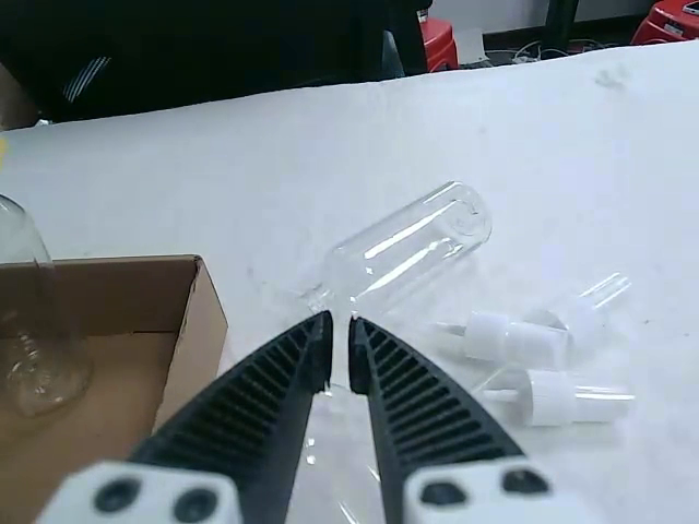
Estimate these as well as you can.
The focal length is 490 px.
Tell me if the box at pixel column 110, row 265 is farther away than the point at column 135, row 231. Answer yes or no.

no

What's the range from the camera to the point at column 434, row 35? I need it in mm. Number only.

1376

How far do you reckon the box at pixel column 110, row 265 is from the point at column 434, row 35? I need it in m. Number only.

1.315

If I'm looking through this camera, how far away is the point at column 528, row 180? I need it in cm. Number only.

39.3

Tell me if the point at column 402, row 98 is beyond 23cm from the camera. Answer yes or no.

yes

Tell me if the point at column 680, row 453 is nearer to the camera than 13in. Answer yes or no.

yes

